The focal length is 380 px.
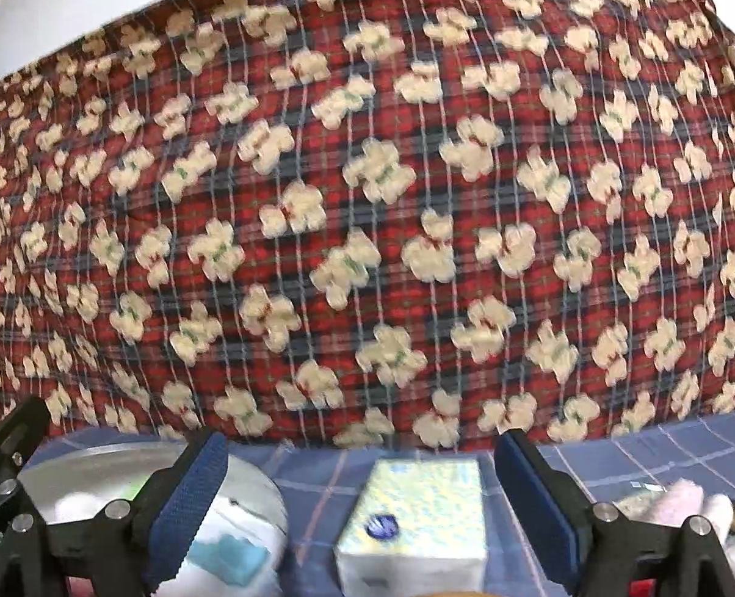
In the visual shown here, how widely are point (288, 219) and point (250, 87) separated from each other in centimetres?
20.9

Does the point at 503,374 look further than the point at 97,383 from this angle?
No

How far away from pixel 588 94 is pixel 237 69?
474 millimetres

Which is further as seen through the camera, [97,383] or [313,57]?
[97,383]

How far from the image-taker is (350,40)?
416mm

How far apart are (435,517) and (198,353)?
1.132 feet

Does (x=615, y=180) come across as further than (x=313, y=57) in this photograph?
No

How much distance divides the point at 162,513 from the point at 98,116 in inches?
26.37

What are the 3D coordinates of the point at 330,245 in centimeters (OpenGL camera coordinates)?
(-4.0, 5.9, -40.8)

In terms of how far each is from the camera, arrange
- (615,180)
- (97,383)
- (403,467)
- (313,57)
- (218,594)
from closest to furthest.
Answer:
1. (218,594)
2. (403,467)
3. (615,180)
4. (313,57)
5. (97,383)

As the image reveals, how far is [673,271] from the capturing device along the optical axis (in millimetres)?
391

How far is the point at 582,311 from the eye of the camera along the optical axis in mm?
410

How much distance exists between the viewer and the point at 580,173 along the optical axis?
0.394 m

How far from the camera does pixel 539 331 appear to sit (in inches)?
16.26

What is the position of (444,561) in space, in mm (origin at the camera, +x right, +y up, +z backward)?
(47, -153, -177)

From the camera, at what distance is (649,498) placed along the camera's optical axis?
21.7 centimetres

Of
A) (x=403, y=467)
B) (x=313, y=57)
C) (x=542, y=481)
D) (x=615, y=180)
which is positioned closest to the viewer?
(x=542, y=481)

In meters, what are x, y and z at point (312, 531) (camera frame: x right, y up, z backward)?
(-0.047, -0.198, -0.273)

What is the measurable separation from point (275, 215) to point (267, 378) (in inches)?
7.51

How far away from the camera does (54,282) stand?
1.452ft

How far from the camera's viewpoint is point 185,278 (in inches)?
16.62

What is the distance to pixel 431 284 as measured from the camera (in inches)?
16.12

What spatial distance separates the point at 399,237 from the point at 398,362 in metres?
0.139
